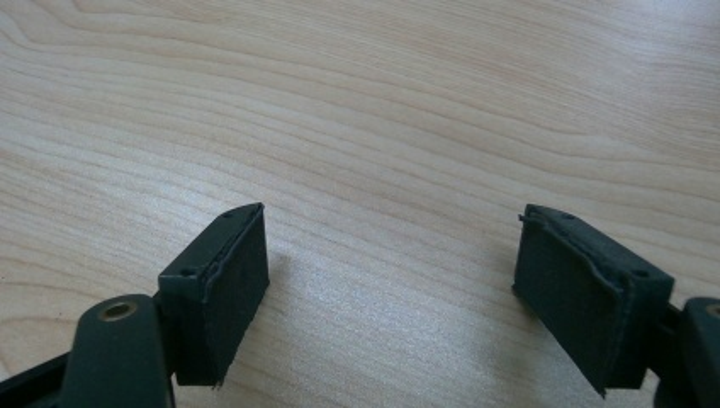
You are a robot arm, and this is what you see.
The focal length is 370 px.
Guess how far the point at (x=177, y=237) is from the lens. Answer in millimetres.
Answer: 111 millimetres
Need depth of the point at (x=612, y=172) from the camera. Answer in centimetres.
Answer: 12.2 centimetres
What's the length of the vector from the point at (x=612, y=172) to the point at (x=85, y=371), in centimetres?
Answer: 14.5 centimetres
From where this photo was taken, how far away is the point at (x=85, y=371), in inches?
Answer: 1.9 inches
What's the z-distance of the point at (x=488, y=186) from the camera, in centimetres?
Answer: 12.0 centimetres
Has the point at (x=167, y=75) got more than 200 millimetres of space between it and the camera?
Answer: No
